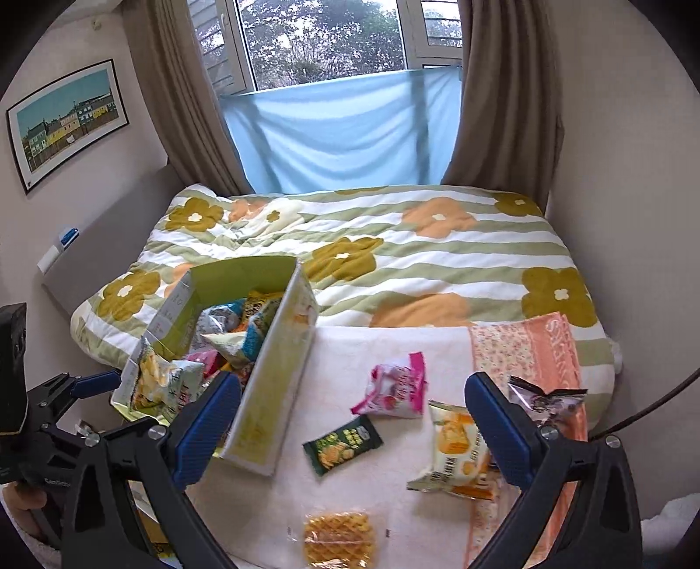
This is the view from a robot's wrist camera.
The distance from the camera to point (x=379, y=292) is 70 centimetres.
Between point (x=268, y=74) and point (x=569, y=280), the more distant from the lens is point (x=268, y=74).
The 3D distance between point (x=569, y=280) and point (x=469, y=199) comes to 54 centimetres.
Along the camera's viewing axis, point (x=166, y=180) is 116 centimetres out.
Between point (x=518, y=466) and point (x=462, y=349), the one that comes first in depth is point (x=518, y=466).
